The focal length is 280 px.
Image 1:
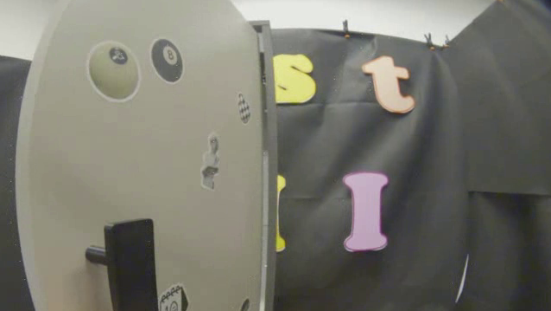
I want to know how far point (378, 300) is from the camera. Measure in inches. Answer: 35.8
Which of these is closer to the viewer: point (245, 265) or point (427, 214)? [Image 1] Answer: point (245, 265)
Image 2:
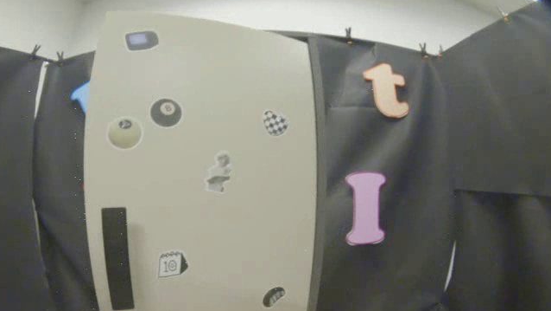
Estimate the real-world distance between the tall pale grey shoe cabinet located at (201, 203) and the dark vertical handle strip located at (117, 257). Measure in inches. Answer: 5.3
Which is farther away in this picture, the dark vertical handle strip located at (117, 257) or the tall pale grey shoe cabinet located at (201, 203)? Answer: tall pale grey shoe cabinet
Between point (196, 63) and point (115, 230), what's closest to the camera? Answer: point (115, 230)
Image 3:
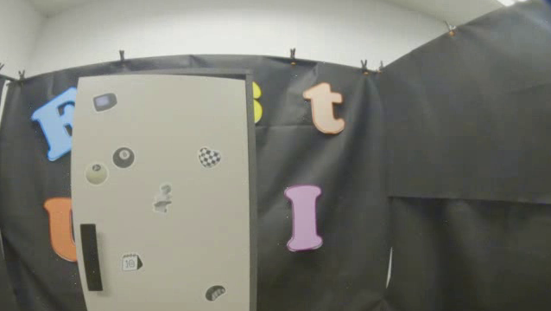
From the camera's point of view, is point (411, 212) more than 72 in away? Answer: No
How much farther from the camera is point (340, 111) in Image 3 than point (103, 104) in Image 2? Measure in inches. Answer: 40.5
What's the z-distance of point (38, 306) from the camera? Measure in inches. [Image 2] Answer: 27.9
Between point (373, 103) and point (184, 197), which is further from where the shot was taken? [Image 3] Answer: point (373, 103)
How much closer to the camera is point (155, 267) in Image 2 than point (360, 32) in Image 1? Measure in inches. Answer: 31.8
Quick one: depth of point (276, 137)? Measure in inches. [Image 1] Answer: 17.8
